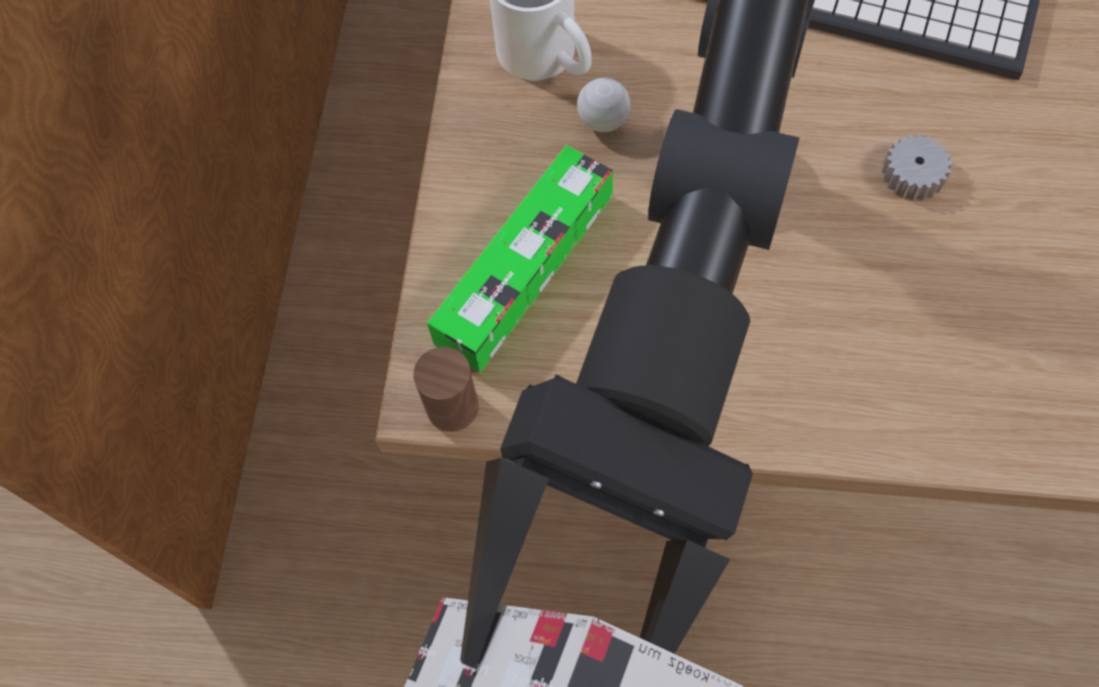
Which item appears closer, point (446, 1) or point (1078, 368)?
point (1078, 368)

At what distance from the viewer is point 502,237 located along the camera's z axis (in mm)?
838

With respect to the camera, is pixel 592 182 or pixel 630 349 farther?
pixel 592 182

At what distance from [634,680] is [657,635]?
112 millimetres

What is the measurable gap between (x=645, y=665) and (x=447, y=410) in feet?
1.26

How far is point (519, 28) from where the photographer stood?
88.7 cm

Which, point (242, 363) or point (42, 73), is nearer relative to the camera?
point (42, 73)

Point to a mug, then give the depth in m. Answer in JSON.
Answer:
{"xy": [538, 38], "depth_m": 0.896}

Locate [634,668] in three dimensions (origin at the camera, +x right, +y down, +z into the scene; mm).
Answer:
(31, 120, 413)

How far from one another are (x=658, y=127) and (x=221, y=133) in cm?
71.0

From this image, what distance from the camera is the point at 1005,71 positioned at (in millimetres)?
919

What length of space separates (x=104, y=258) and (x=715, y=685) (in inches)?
35.38

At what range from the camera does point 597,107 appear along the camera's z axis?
88.5 cm

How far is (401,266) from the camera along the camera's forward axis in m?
1.72

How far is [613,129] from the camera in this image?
2.962ft

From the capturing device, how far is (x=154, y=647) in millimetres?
1491

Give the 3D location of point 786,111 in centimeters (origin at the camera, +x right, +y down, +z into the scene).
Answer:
(19.5, -19.1, 92.1)

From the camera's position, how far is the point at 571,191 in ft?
2.80

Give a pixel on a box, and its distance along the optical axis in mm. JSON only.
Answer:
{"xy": [522, 258], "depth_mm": 830}
